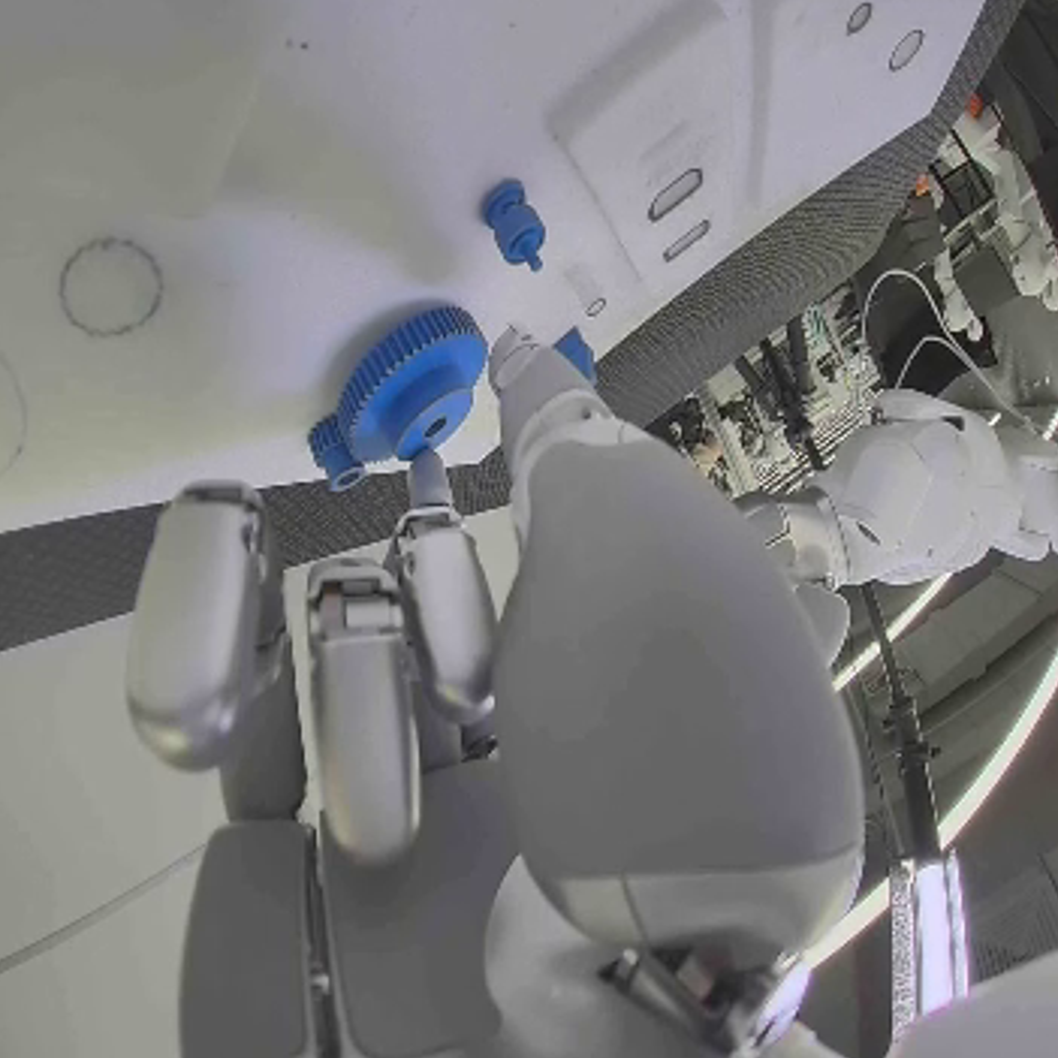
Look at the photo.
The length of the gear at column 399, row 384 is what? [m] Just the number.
0.061
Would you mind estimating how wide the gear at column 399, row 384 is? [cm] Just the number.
4.2
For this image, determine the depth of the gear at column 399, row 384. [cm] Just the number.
13.6
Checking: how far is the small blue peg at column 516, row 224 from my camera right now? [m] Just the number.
0.104
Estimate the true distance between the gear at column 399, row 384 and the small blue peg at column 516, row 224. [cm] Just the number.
6.1
